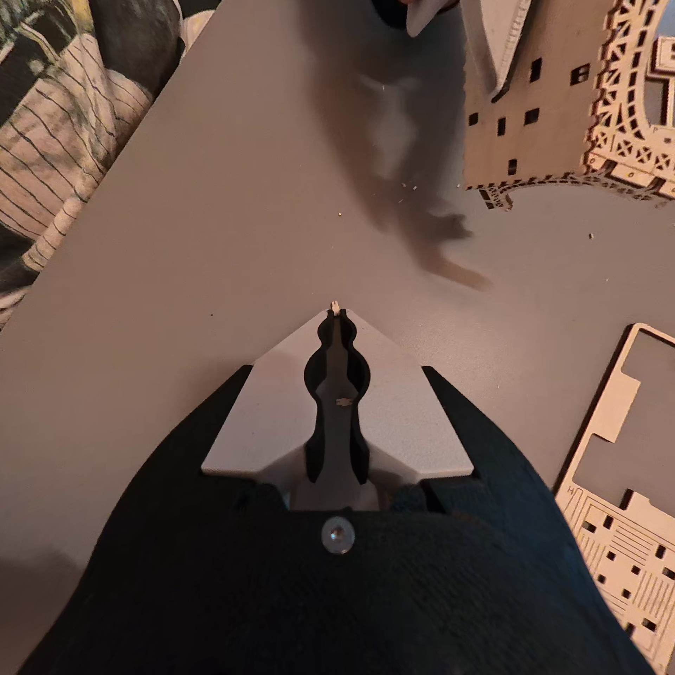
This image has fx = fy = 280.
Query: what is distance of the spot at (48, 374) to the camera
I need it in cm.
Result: 16.1 cm.
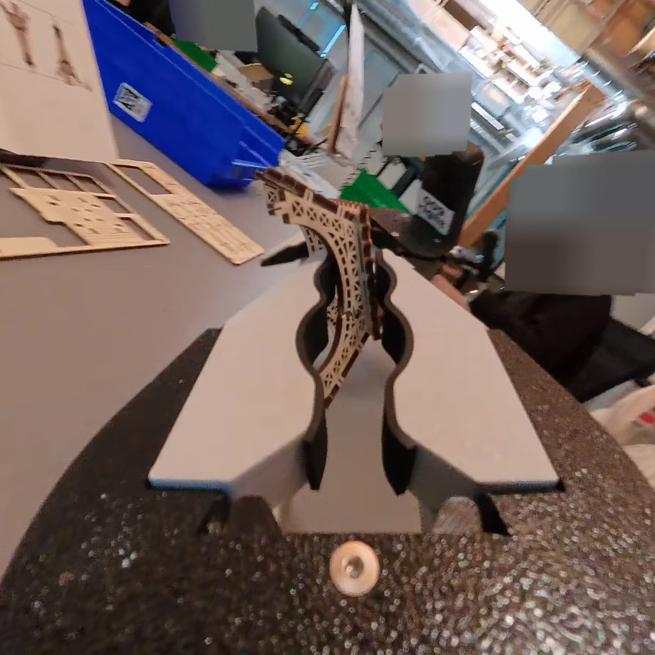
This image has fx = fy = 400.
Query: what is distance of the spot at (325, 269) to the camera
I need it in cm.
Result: 12.1 cm.
